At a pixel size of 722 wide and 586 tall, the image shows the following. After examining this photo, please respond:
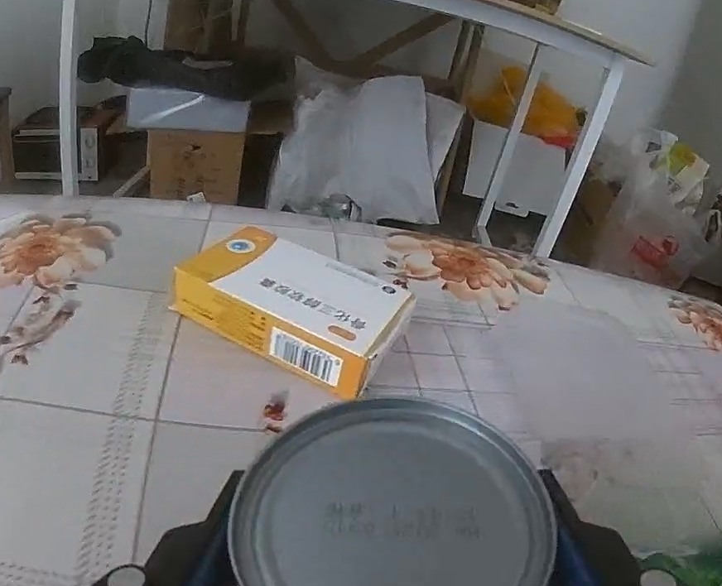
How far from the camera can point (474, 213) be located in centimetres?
173.9

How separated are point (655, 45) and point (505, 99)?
3.252 ft

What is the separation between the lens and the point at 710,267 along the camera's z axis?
5.305ft

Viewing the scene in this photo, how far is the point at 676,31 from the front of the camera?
1.839m

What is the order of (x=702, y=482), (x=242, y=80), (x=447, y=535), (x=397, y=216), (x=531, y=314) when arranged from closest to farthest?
(x=447, y=535), (x=702, y=482), (x=531, y=314), (x=242, y=80), (x=397, y=216)

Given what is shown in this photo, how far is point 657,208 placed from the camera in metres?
1.528

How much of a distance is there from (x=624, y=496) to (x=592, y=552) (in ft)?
0.584

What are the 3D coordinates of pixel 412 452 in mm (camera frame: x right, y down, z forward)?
(10, 32, 99)

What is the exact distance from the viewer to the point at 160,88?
1.064 m

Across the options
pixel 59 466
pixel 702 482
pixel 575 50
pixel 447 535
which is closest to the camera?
pixel 447 535

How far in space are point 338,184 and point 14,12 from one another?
124.7 centimetres

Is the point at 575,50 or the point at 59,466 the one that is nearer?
the point at 59,466

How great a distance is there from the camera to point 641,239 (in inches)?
61.26

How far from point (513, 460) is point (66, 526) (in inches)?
6.66

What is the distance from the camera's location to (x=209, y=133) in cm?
114.8

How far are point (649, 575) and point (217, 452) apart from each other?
18.2 centimetres

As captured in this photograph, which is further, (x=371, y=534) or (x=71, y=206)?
(x=71, y=206)

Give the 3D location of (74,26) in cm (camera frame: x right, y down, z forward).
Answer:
(-60.7, -58.3, 85.2)

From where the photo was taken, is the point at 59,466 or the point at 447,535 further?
the point at 59,466

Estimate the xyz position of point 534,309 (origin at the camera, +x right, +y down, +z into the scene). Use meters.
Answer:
(0.123, 0.010, 0.348)

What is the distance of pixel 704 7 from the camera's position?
1.729m

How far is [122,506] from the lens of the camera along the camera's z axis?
0.175 metres

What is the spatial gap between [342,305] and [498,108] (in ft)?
5.394
